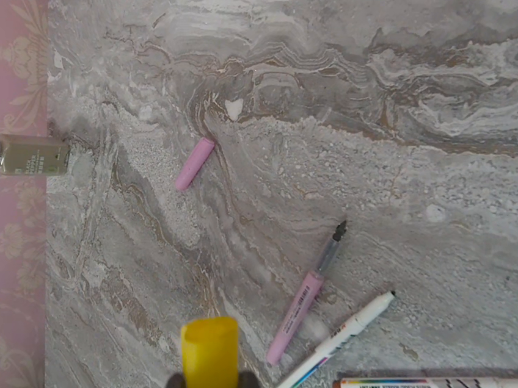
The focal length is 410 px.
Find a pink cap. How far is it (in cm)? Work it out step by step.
Location: (203, 150)
Edge pixels: (176, 189), (209, 140)
Span in the image = sqrt((209 - 176)^2 + (189 - 140)^2) = 59 px
Physical span ≈ 5.6 cm
Distance = focal length * physical span / span in the image = 410 * 5.6 / 59 = 38.9 cm
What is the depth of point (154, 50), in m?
0.44
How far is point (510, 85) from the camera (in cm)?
22.1
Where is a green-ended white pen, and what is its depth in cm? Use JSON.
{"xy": [377, 305], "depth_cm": 25.9}
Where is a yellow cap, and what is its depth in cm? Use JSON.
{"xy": [206, 335], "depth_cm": 8.5}
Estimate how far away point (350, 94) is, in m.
0.29
